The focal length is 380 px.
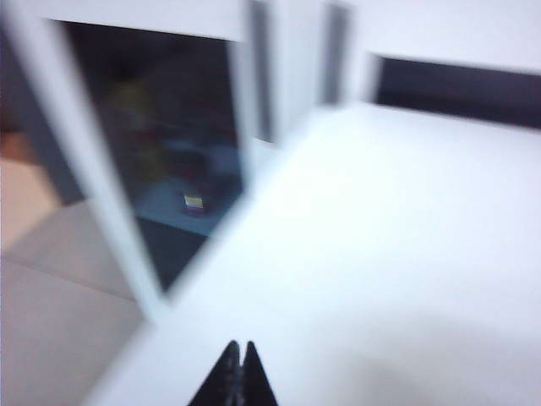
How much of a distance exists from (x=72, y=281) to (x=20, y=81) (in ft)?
2.04

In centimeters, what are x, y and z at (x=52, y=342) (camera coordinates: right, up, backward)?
(-61.1, -38.8, -106.0)

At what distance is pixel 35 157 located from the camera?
133.2cm

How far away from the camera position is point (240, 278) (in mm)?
218

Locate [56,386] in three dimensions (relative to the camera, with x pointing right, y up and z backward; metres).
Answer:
(-0.552, -0.466, -0.969)

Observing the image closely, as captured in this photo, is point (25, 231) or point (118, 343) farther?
point (25, 231)

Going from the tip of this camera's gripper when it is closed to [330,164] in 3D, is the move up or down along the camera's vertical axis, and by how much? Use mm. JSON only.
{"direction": "up", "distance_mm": 66}

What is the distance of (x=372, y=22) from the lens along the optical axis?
1.040ft

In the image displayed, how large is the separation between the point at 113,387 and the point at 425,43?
317mm

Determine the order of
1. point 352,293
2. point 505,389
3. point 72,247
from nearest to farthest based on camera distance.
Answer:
point 505,389 < point 352,293 < point 72,247

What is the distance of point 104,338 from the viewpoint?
3.497 feet

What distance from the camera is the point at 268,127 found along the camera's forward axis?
0.43 meters

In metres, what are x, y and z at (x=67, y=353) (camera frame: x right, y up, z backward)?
(-0.558, -0.408, -1.035)

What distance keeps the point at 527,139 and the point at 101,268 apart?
1.25 meters

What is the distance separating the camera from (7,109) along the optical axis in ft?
3.91

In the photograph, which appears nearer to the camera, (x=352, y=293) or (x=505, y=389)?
(x=505, y=389)

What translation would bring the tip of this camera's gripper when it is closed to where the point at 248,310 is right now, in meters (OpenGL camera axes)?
(-0.005, -0.020, -0.106)

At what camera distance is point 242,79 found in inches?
15.97

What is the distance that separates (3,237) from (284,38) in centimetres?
143.1

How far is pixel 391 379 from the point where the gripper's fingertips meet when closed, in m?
0.11

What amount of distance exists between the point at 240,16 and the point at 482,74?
21.7cm

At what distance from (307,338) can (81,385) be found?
101.2cm

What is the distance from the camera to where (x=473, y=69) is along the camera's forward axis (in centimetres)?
30.9

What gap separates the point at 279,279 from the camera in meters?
0.22

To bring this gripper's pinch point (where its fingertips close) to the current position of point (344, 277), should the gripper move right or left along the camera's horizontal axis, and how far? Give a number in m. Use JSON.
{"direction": "right", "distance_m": 0.048}

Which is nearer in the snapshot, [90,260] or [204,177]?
[204,177]

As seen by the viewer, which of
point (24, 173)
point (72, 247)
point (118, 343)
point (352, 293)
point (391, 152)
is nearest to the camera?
point (352, 293)
